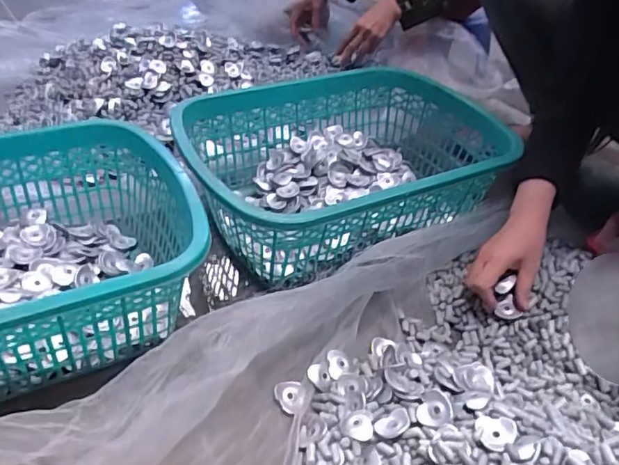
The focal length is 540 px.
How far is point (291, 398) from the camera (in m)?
0.595
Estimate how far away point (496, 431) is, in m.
0.504
